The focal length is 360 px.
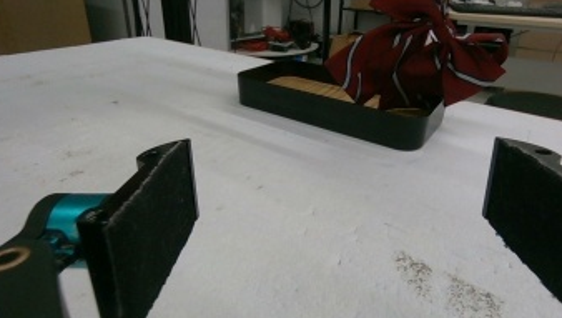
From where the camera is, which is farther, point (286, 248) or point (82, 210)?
point (286, 248)

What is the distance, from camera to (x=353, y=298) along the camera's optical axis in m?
0.163

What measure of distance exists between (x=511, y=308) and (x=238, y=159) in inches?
7.57

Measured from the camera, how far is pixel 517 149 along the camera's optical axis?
0.269 feet

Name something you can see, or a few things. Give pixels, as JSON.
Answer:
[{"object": "striped tie", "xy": [416, 37]}]

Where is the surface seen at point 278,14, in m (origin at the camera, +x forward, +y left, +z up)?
(3.024, 0.016, 1.230)

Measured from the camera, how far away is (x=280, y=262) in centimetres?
18.3

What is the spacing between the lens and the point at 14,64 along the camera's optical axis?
1.681 ft

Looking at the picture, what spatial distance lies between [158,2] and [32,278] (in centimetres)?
166.0

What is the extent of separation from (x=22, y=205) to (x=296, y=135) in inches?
7.70

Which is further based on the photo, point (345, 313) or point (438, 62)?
point (438, 62)

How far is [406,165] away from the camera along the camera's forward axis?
0.267 metres

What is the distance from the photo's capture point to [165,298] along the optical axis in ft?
0.542

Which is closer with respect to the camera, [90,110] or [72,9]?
[90,110]

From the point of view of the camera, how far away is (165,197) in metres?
0.085

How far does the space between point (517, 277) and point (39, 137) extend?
350 mm

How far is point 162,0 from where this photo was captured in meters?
1.413

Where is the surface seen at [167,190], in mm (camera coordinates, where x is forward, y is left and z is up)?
(86, 26, -7)
